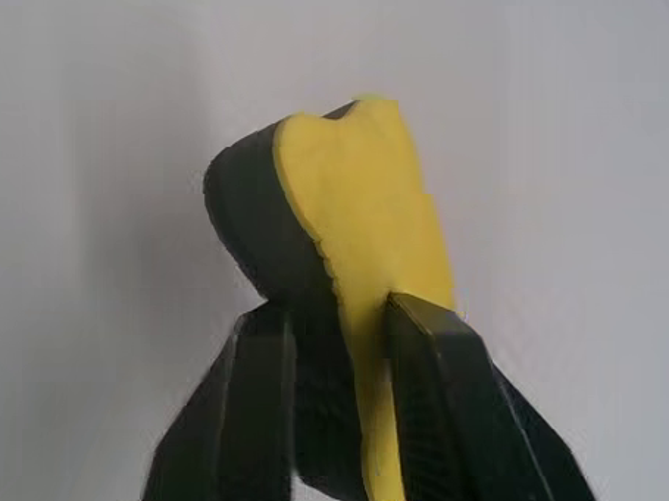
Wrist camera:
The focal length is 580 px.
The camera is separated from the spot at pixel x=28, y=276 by 13.1cm.
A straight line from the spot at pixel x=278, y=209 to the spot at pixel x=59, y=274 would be 7.5cm long.
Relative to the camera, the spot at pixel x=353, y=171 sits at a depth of 9.6cm.
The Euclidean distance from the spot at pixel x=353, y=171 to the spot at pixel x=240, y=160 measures 1.9cm.
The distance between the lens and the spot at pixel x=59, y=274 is 13.4cm.
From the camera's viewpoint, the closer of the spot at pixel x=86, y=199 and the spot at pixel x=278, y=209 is the spot at pixel x=278, y=209.
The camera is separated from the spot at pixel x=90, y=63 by 14.4cm.
